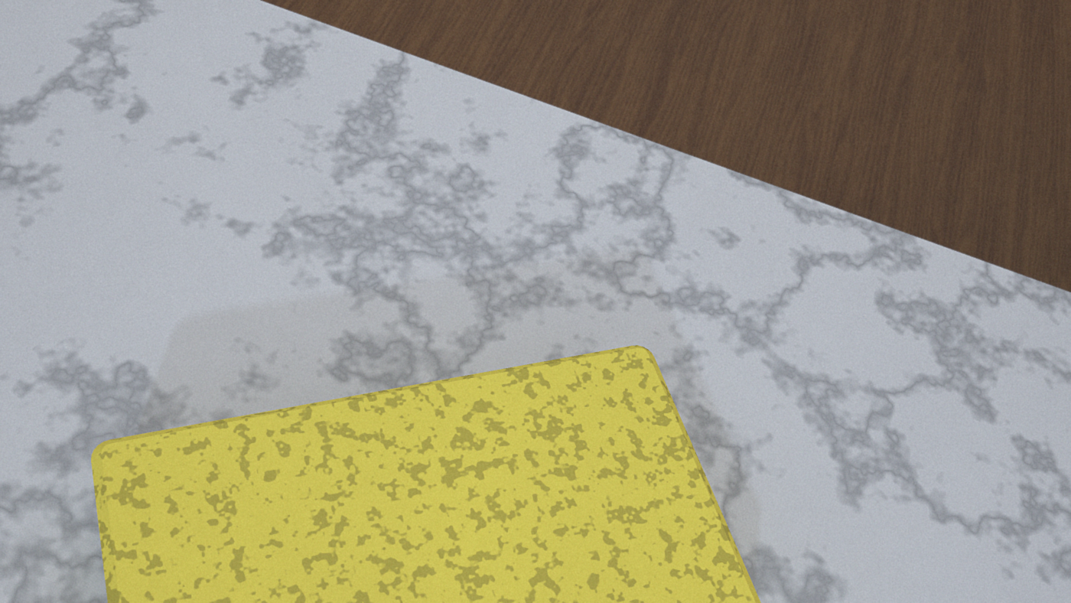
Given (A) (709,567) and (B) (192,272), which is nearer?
(A) (709,567)

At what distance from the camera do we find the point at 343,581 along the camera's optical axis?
0.652ft

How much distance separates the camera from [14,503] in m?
0.22

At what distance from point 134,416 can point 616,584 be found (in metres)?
0.11

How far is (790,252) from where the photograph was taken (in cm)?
29.7

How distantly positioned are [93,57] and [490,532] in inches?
6.75

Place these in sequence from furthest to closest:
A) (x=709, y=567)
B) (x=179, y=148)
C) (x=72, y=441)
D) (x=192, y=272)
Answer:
(x=179, y=148), (x=192, y=272), (x=72, y=441), (x=709, y=567)

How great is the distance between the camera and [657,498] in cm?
21.9

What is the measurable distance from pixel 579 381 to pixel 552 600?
4.7cm

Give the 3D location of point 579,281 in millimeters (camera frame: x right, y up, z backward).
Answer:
(11, 5, -280)

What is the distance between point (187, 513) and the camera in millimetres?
201

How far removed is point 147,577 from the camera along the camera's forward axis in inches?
7.61

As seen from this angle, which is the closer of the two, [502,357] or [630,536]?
[630,536]

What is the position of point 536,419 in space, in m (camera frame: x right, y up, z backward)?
(0.000, -0.023, -0.225)

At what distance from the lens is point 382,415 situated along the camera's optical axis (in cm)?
21.9

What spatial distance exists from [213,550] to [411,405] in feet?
0.15

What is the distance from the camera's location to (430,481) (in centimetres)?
21.3

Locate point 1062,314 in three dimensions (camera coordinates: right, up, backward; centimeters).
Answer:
(13.8, -0.3, -30.1)

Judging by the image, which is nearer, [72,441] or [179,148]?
[72,441]

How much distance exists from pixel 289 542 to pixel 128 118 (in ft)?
0.44

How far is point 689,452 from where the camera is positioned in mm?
226

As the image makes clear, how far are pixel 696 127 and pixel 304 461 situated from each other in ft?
4.12

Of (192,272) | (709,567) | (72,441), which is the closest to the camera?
(709,567)
